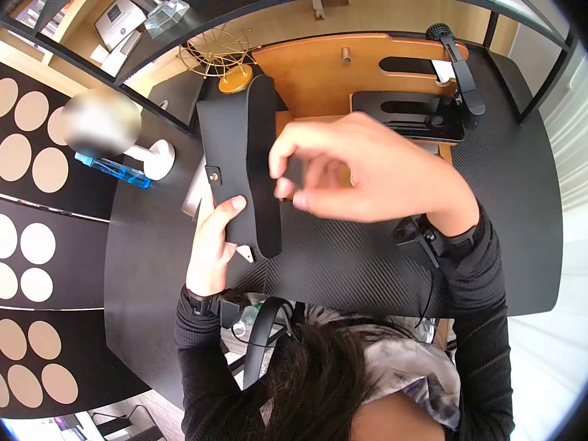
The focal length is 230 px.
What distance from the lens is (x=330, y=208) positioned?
0.140 metres

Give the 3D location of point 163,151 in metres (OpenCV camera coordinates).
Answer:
(-0.313, -0.168, 0.460)

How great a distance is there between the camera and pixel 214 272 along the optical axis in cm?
25.9

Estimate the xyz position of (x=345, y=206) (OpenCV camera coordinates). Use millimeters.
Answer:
(32, -8, 135)

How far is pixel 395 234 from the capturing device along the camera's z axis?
19.2 cm

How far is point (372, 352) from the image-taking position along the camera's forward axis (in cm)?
20.3

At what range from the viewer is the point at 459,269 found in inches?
5.92

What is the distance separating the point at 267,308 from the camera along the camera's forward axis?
509 millimetres

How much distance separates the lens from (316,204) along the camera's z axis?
143 millimetres

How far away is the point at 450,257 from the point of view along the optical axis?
0.549 ft

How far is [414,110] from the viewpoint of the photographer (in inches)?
12.14

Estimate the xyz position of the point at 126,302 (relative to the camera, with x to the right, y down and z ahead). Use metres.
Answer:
(-0.457, 0.230, 0.463)
